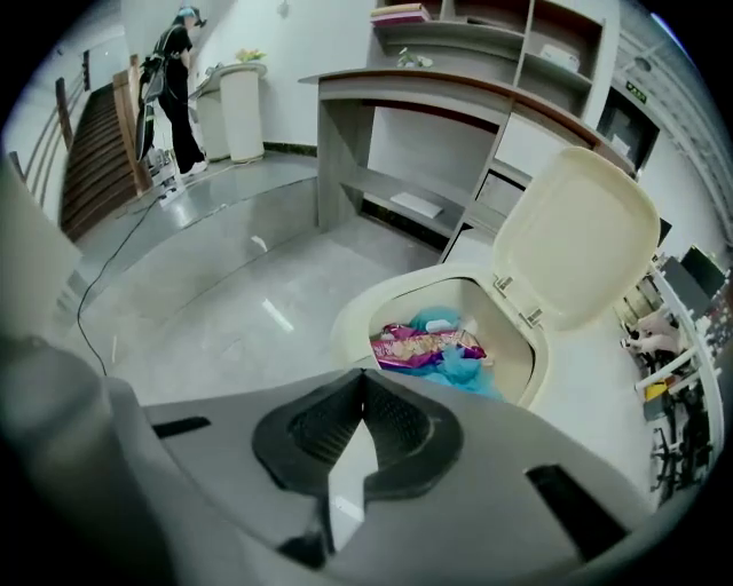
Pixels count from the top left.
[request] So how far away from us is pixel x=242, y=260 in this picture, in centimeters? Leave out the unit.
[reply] 68.7
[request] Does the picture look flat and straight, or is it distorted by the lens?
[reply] It is distorted by a wide fisheye lens, with curved lines and dark corners.
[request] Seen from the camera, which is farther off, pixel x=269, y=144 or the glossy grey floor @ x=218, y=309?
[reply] pixel x=269, y=144
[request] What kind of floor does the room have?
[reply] A shiny, pale grey floor
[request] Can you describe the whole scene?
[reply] A gripper at the bottom of the view faces an open cream-coloured bin with colourful wrappers and blue plastic inside. Behind it is a grey desk with shelves, and a person in dark clothes stands near a wooden staircase at the upper left. Cluttered white shelving runs along the right side.
